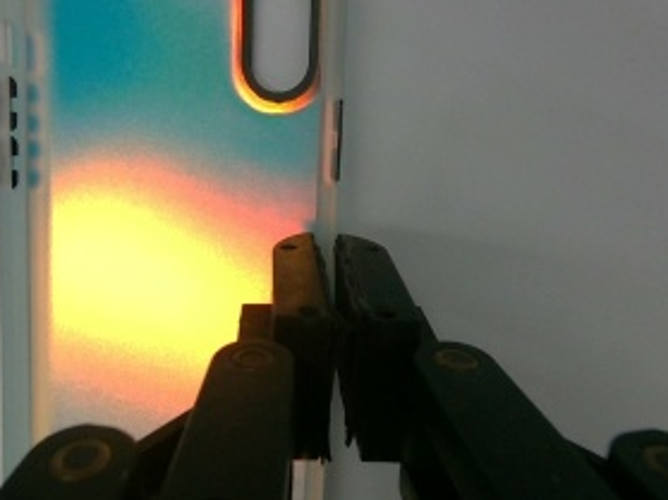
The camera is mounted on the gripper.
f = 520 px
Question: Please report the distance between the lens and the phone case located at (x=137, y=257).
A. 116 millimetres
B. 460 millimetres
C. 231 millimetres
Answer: A

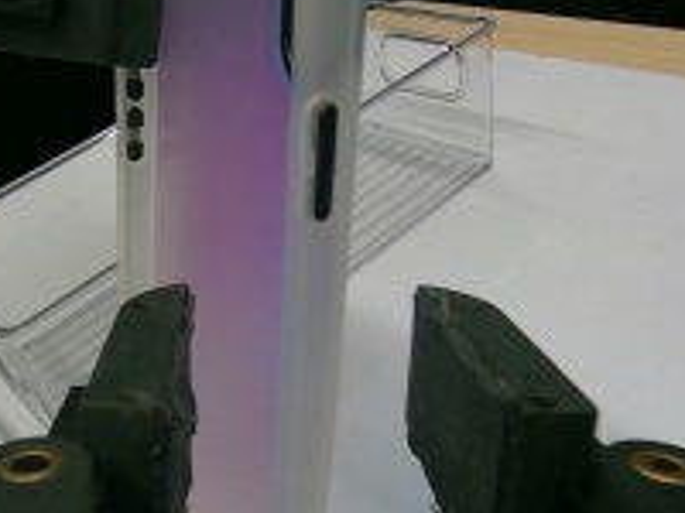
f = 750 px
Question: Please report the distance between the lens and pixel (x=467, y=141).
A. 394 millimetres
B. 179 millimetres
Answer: A

